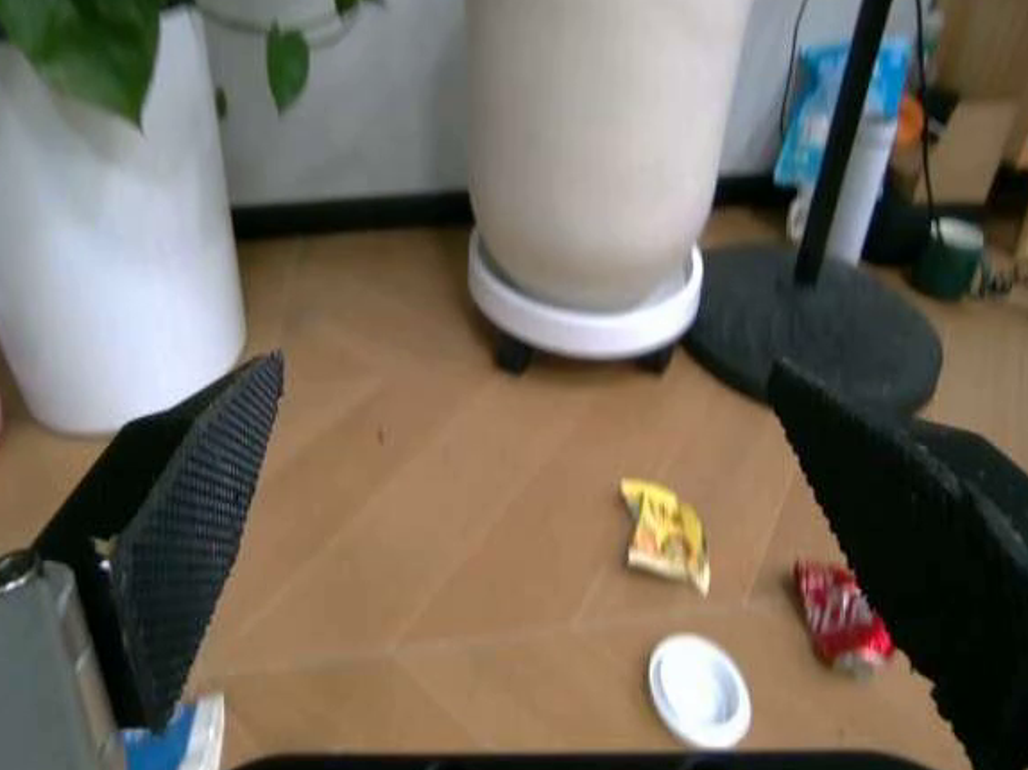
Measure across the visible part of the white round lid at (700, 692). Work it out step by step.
Real size ≈ 9.6 cm
Edges: (651, 692), (749, 692)
Size in the image = 749 − 651 = 98 px
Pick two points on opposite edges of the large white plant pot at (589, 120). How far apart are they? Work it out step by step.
Real size ≈ 34.7 cm
Edges: (470, 120), (724, 120)
Size in the image = 724 − 470 = 254 px
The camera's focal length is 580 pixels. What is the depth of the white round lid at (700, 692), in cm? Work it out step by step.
Distance = focal length × real size ÷ size in the image = 580 × 9.6 ÷ 98 = 56.8 cm
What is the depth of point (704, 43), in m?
0.694
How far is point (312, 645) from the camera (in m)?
0.617
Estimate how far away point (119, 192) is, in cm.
72.1
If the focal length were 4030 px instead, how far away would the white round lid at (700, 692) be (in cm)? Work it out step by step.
Distance = focal length × real size ÷ size in the image = 4030 × 9.6 ÷ 98 = 394.8 cm
